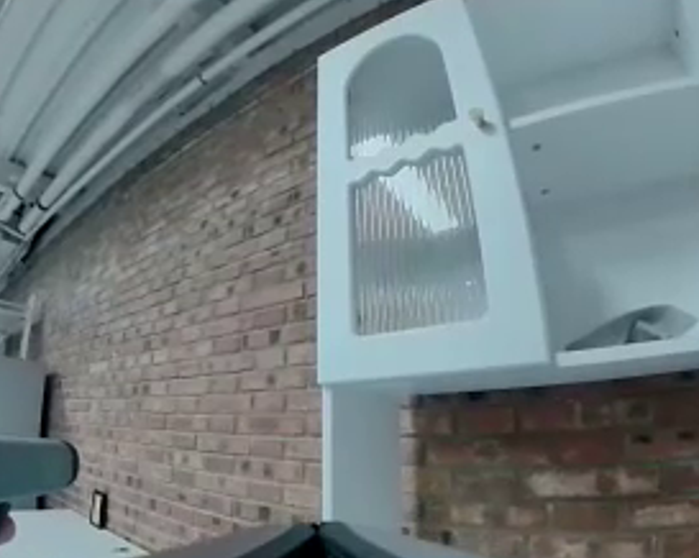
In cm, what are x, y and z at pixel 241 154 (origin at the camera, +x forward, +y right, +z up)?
(133.0, -37.5, 44.7)

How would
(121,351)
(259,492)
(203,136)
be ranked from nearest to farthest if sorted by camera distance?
(259,492) → (121,351) → (203,136)

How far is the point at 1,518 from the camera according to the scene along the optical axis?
0.411 ft

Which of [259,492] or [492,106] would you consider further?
[259,492]

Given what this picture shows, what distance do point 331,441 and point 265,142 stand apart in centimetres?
107.8

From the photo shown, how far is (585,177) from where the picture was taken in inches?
22.66

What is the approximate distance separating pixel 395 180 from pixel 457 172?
0.295 ft

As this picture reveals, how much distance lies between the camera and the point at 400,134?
57.8 centimetres

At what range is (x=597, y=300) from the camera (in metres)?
0.57

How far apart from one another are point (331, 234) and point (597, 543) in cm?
67.2

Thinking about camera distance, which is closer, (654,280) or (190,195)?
(654,280)

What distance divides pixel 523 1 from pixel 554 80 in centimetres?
19.2

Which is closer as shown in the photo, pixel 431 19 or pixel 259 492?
pixel 431 19

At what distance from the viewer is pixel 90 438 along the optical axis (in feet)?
4.59

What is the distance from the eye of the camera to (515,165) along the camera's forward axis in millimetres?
461

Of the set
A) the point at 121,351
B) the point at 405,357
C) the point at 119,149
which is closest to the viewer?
the point at 405,357

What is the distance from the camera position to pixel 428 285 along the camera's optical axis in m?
0.48

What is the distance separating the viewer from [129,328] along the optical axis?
1.43 m

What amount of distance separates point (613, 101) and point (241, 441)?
1045 millimetres

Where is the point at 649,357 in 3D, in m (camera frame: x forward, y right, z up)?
(0.337, 0.306, -0.070)

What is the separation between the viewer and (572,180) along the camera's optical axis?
587 millimetres

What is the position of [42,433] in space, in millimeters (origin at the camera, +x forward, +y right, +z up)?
(1753, -1805, -864)

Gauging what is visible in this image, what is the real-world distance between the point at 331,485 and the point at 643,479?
511 millimetres
